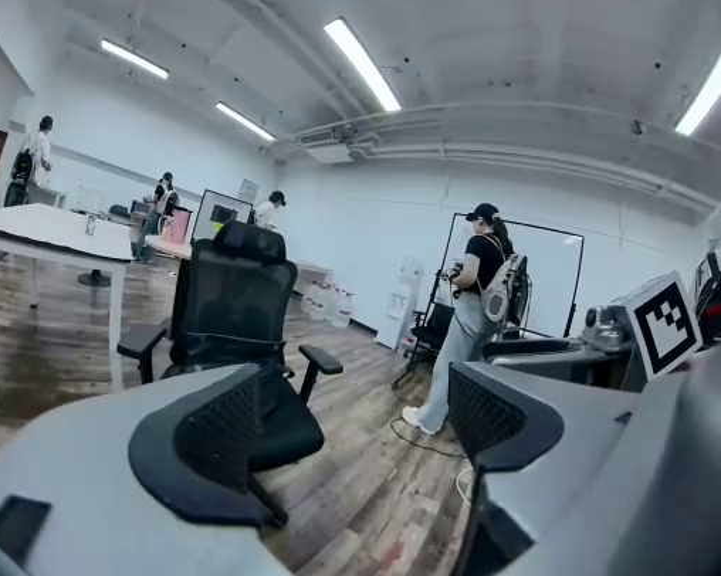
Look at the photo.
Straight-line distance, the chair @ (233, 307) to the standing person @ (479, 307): 1.3m.
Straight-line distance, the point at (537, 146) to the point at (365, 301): 3.5m.
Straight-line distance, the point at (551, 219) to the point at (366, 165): 3.2m.
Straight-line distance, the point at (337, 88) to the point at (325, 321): 3.6m.
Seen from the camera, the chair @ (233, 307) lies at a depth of 0.9m.
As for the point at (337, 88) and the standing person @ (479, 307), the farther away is the point at (337, 88).
